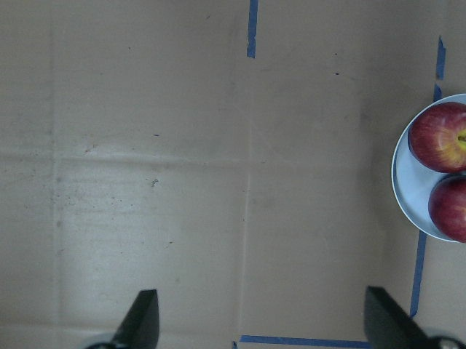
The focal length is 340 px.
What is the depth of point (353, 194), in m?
0.430
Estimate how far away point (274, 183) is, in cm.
43.1
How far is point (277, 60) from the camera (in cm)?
41.4
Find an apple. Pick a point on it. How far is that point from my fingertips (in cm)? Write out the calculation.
Where the fingertips would meet: at (259, 297), depth ≈ 16.0 cm
Apple: at (437, 131), depth ≈ 35.3 cm
Forward = object depth - fingertip depth = 35.3 - 16.0 = 19.3 cm
Right of the fingertips ≈ 20.2 cm
Down from the fingertips ≈ -10.4 cm
Straight-line distance = sqrt(forward^2 + right^2 + down^2) = sqrt(19.3^2 + 20.2^2 + (-10.4)^2) = 29.8 cm
